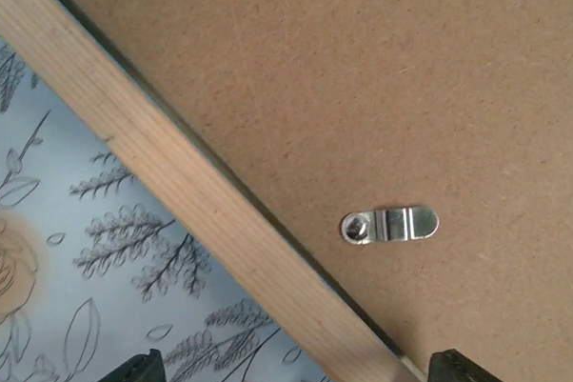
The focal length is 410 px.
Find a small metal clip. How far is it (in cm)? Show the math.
Location: (407, 223)
Opposite edges: (340, 230), (438, 220)
Size in pixels = √((438 − 340)² + (230 − 220)²) = 99 px
Physical size ≈ 2.6 cm
Depth = focal length × physical size / size in pixels = 410 × 2.6 / 99 = 10.8 cm
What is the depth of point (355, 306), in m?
0.111
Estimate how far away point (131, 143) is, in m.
0.090
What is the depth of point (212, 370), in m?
0.112
